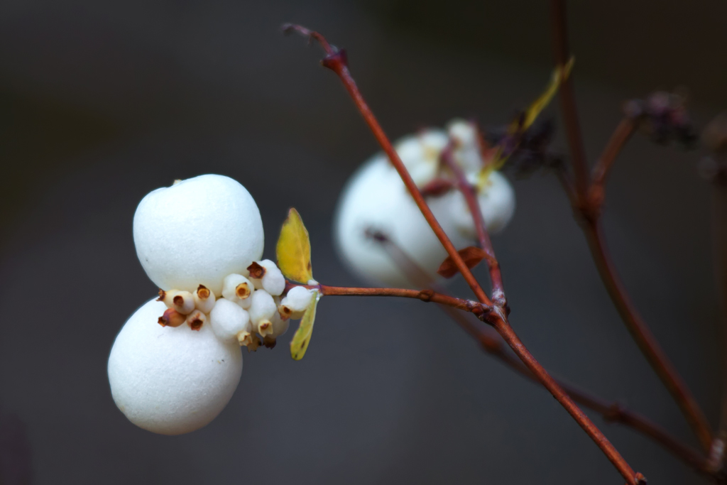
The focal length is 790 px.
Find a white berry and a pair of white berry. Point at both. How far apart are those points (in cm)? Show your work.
White berry: at (171, 373), depth ≈ 6.7 cm
Pair of white berry: at (188, 306), depth ≈ 6.7 cm
Difference in the image plane ≈ 0.6 cm
Depth difference = 6.7 - 6.7 = 0.0 cm
Distance = √(difference in the image plane² + depth difference²) = √(0.6² + 0.0²) = 0.6 cm
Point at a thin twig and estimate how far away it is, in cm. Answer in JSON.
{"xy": [518, 368], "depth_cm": 9.3}
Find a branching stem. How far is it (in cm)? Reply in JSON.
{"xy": [478, 224], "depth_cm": 8.2}
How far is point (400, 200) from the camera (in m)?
0.096
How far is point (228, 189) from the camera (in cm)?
6.9
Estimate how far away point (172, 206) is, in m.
0.068
